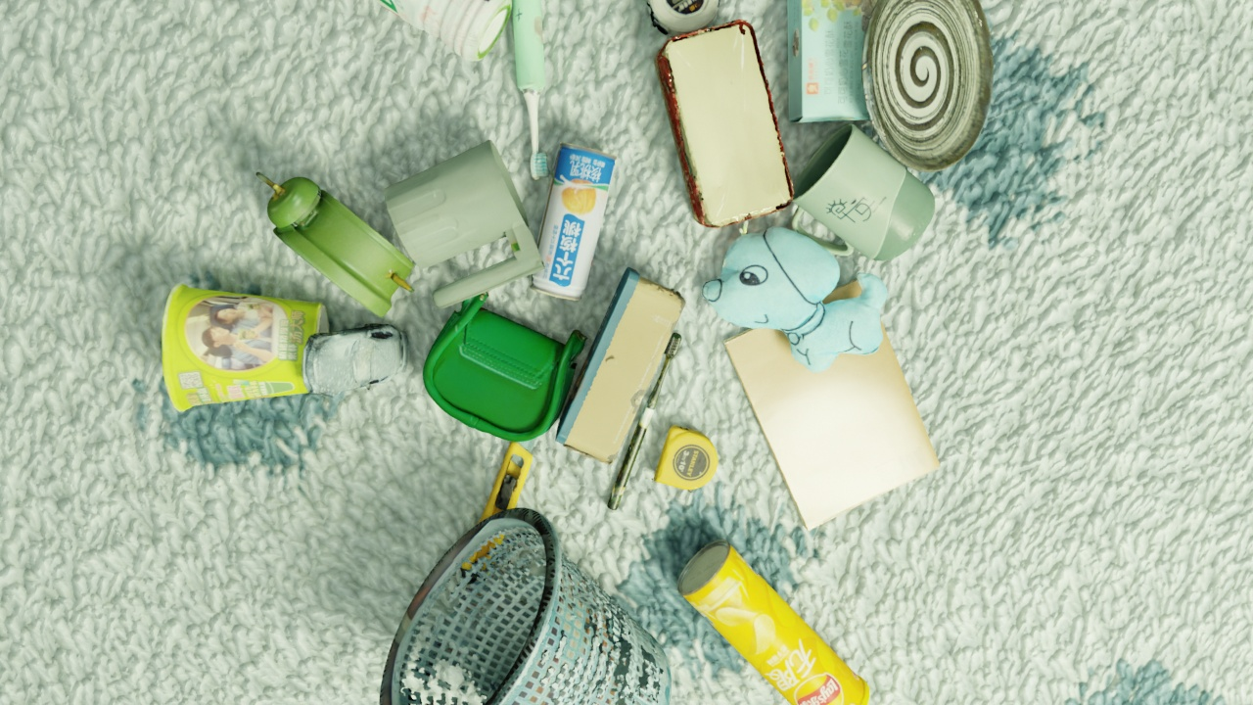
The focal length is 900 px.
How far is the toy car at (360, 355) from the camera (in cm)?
79.4
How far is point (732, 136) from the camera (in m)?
0.76
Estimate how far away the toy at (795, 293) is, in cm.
83.3
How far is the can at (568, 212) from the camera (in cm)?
81.4
